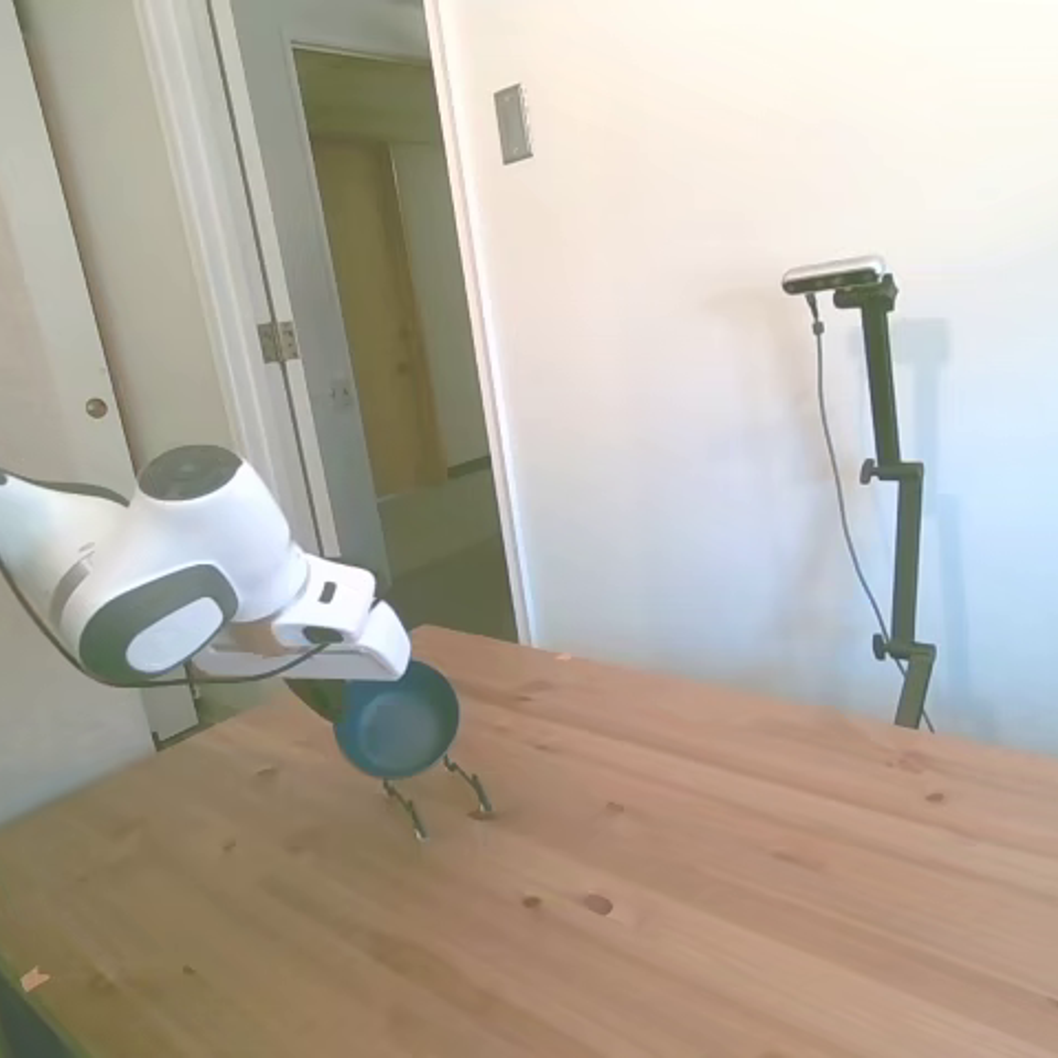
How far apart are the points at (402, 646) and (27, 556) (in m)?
0.296
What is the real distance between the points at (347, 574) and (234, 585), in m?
0.105
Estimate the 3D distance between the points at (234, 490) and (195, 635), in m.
0.109
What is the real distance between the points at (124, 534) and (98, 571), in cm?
3.1
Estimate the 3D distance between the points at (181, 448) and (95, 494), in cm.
10.4
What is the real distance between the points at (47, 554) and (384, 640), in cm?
26.0
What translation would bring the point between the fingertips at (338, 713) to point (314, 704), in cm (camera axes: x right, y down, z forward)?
-1.5, -1.6, -3.3
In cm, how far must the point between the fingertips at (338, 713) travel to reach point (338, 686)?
5.0
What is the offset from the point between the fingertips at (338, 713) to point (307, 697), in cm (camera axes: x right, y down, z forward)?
-1.9, -2.4, -4.2
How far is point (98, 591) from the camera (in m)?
0.589
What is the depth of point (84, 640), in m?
0.584
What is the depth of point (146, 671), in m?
0.612
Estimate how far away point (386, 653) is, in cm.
74.0
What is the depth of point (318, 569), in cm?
72.9
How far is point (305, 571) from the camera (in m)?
0.710
